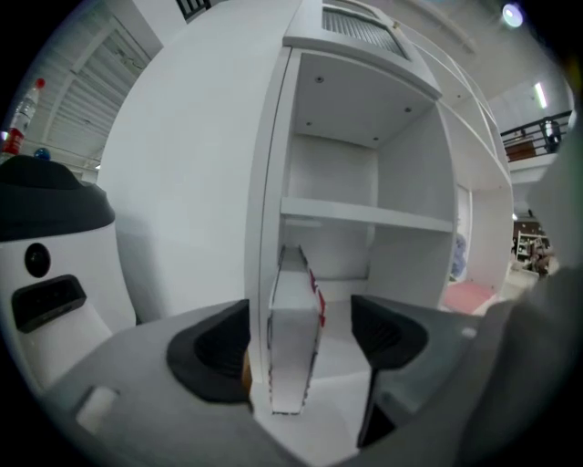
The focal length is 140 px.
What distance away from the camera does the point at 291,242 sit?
1.316 feet

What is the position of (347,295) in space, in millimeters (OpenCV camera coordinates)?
(173, 204, 412)

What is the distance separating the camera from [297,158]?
36.7cm

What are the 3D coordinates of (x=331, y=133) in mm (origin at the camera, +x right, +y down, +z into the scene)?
(106, -289, 341)

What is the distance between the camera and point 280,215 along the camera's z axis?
0.130 m

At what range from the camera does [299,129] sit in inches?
13.26

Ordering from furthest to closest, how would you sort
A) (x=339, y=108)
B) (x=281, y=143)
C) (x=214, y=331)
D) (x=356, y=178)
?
(x=356, y=178)
(x=339, y=108)
(x=281, y=143)
(x=214, y=331)

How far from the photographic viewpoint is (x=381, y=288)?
343 mm

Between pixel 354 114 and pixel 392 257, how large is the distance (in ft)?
1.211

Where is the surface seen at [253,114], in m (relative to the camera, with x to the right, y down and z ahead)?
(-0.130, -0.377, 0.347)

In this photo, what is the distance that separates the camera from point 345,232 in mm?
408

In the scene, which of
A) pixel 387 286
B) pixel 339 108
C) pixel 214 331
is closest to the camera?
pixel 214 331

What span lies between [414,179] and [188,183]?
24.22 inches

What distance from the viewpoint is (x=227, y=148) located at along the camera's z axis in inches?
13.82

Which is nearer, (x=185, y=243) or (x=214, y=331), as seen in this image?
(x=214, y=331)

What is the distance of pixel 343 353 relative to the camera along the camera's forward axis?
0.696ft

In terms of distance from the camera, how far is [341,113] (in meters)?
0.256

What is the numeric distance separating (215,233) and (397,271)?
0.502 meters

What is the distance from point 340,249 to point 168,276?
0.586m

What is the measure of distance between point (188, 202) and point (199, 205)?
0.047 metres

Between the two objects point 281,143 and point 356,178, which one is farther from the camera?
point 356,178

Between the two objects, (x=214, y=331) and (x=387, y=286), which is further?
(x=387, y=286)

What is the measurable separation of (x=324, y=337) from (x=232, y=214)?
0.389 meters
